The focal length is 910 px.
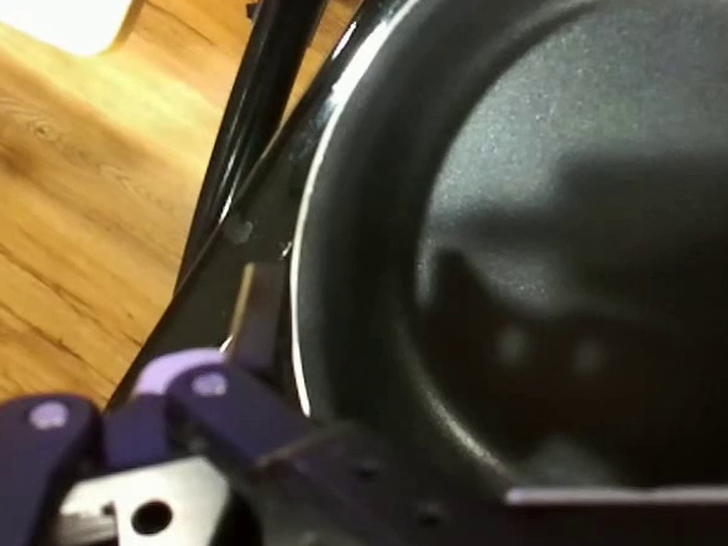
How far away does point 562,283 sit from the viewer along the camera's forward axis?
27.2cm

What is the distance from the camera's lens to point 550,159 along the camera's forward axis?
26.2 centimetres

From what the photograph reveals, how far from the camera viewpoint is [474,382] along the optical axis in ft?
0.904

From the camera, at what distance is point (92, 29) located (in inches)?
15.22

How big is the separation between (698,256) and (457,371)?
0.079 metres

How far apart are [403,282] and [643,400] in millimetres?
81

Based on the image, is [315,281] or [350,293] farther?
[350,293]

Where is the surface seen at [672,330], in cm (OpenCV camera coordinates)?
(9.2, 1.7, 27.1)

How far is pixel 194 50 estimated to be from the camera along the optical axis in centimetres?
114.6

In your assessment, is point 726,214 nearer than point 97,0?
Yes

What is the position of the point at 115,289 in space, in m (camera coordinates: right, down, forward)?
(-0.332, 0.021, 1.220)

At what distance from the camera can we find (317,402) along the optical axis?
20.7 centimetres

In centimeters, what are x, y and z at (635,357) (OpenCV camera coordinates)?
(8.2, 2.5, 27.3)

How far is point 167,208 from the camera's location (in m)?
1.190

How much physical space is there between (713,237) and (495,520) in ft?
0.663

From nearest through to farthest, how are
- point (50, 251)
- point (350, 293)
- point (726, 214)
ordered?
point (350, 293)
point (726, 214)
point (50, 251)

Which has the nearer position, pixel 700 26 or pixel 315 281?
pixel 315 281

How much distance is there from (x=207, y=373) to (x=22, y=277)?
3.922ft

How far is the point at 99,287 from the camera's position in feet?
4.009

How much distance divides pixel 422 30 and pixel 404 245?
0.248ft

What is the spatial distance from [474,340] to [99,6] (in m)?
0.228

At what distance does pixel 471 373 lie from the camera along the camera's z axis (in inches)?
10.83

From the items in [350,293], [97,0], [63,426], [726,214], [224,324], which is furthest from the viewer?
[97,0]
